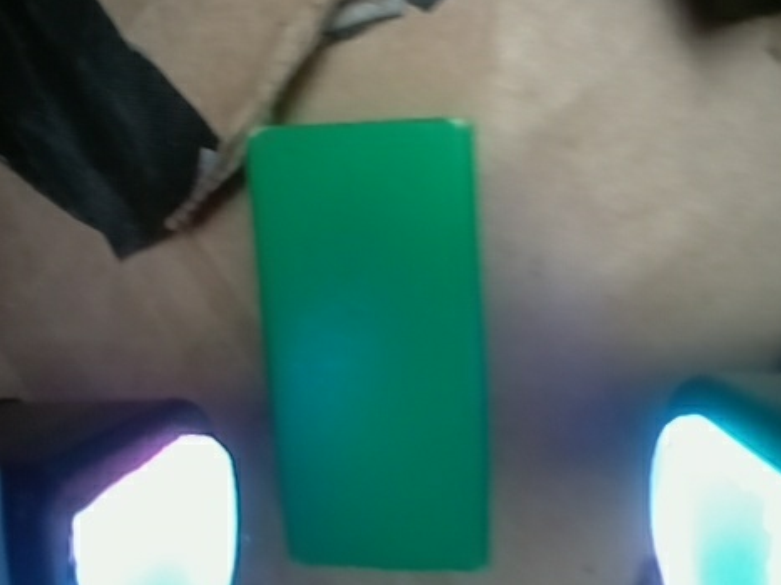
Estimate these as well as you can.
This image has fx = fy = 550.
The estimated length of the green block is 6.0 centimetres.
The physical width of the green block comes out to 2.9 centimetres.
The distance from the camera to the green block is 7.0 centimetres.
